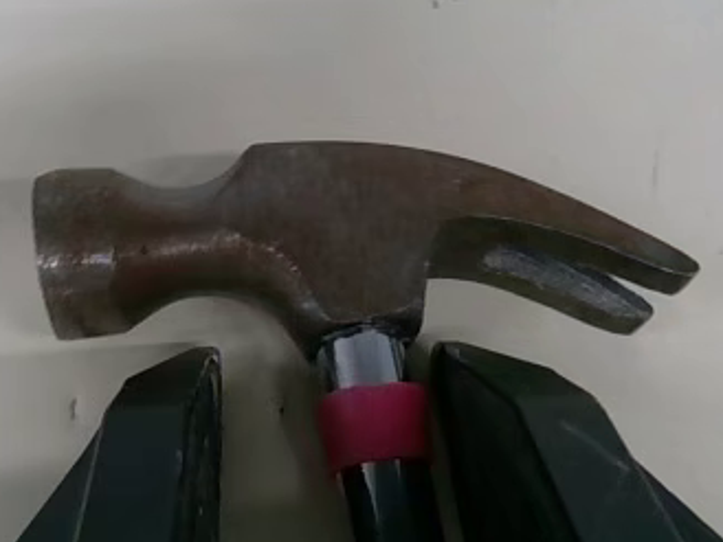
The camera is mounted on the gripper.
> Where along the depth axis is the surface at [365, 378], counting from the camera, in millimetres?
Somewhere near 92 millimetres.
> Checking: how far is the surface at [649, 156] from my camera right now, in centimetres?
The depth is 12.4 centimetres.
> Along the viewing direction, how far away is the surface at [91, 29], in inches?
4.8 inches or so.
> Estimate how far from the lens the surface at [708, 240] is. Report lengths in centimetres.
It's about 11.9 centimetres away.
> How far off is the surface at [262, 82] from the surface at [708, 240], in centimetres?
About 6.3 centimetres.
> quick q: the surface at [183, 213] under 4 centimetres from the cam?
No
